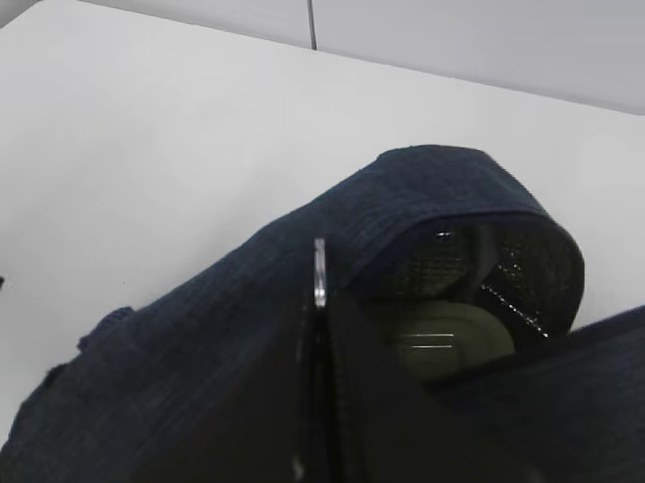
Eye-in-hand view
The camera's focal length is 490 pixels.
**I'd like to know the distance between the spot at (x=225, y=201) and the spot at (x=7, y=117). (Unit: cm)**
30.7 cm

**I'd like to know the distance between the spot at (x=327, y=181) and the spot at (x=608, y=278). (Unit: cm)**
23.3 cm

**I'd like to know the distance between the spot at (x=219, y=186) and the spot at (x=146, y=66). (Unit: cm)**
23.2 cm

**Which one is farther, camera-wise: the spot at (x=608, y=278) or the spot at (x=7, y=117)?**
the spot at (x=7, y=117)

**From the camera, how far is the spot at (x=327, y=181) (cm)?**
44.8 cm

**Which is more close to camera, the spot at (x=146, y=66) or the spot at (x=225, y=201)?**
the spot at (x=225, y=201)

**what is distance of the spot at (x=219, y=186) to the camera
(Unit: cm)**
45.9 cm

